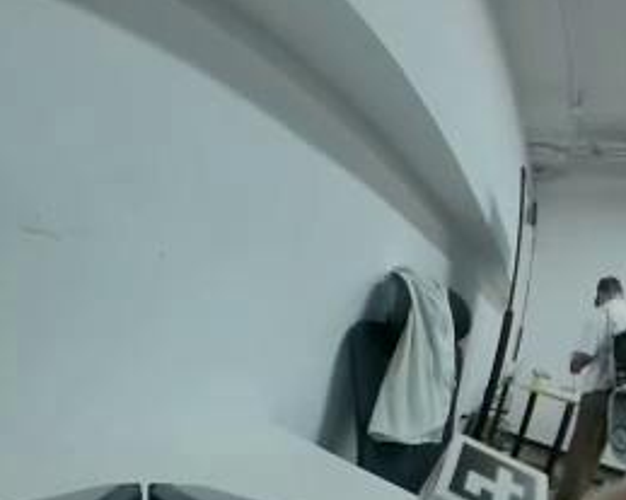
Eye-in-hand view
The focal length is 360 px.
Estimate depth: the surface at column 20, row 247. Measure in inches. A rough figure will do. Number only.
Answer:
12
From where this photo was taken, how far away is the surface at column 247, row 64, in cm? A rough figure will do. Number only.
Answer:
61
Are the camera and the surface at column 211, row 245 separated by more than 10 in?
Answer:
yes
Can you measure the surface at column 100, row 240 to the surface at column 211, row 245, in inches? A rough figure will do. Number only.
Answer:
7
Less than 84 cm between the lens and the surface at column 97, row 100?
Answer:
yes
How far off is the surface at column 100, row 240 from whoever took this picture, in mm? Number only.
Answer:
390
